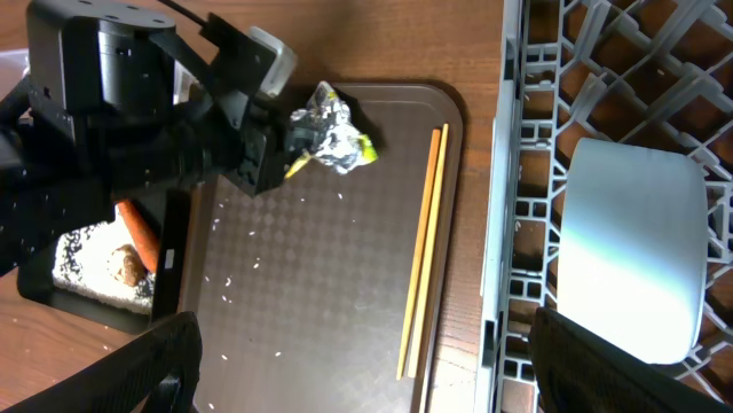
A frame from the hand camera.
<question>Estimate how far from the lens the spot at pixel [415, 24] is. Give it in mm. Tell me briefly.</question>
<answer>Roughly 380 mm from the viewpoint.</answer>
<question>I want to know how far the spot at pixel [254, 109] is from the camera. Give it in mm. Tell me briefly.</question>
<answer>Looks like 315 mm.</answer>
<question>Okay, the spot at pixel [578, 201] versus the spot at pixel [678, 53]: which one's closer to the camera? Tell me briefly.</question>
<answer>The spot at pixel [578, 201] is in front.</answer>
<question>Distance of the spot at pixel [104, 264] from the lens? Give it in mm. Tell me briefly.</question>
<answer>About 517 mm from the camera.</answer>
